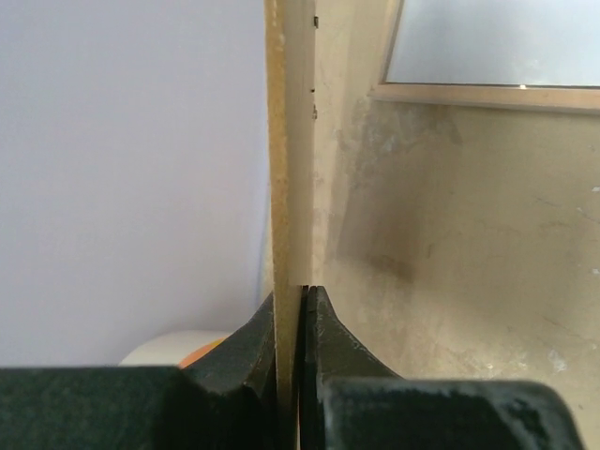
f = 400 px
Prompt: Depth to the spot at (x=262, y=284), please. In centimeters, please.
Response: 71.3

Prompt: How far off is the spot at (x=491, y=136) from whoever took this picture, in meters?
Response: 0.403

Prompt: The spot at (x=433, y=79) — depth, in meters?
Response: 0.458

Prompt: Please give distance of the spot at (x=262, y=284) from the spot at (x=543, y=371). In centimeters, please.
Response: 46.2

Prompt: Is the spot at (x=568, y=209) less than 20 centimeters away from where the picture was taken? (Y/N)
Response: N

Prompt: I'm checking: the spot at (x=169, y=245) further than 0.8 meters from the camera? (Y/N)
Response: N

